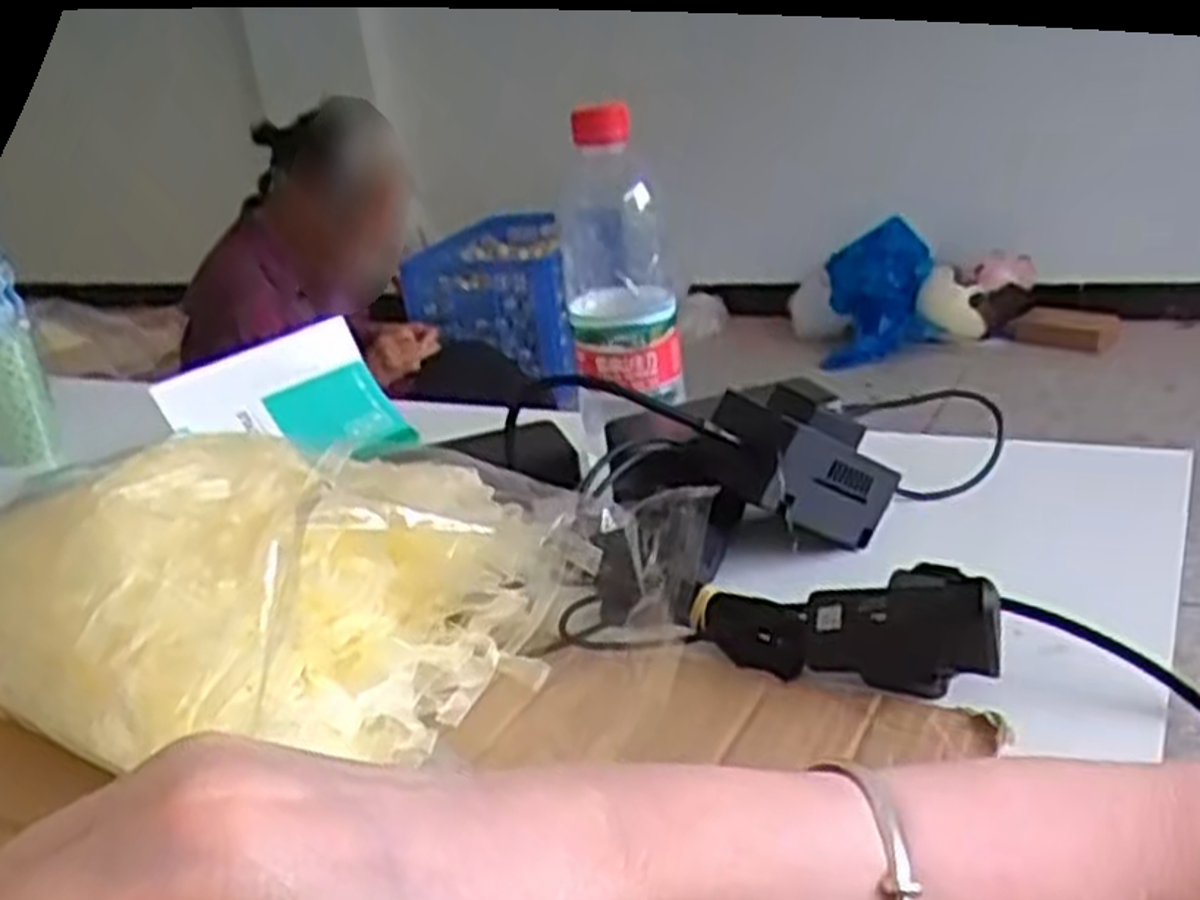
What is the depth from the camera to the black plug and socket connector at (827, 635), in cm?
45.2
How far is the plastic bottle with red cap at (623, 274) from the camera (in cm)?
62.2
